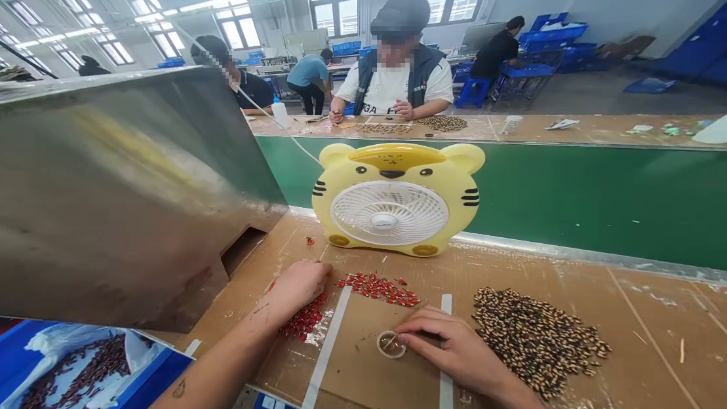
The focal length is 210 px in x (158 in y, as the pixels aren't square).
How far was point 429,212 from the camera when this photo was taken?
32.8 cm

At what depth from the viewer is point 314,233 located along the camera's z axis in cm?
48.1

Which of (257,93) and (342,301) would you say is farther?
(257,93)

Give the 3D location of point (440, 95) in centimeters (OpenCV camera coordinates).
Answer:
(37.9, -73.3, 118.0)

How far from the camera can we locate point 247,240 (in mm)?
455

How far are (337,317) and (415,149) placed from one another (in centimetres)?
36.1

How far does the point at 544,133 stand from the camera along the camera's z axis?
37.96 inches

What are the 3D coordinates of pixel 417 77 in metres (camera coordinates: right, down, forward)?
(0.246, -0.813, 1.100)

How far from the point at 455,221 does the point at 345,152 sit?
0.216 meters

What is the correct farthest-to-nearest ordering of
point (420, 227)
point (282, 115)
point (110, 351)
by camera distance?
point (282, 115) > point (110, 351) > point (420, 227)

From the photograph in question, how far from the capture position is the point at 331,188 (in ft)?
1.023

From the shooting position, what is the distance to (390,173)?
28.3 cm

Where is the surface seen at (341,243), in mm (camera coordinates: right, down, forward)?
(-49, 109, 420)

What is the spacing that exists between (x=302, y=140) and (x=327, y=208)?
908 mm

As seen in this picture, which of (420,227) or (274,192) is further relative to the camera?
(274,192)

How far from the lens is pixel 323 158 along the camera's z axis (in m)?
0.292

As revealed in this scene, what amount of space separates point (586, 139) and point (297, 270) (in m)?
1.210

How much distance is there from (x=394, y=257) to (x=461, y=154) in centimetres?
28.5

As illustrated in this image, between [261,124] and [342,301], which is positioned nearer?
[342,301]

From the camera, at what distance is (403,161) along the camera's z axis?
26.7 cm

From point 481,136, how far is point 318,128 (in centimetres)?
74.8

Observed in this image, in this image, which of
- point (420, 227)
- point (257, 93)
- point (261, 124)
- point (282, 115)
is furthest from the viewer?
point (257, 93)

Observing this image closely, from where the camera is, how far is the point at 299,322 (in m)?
0.315
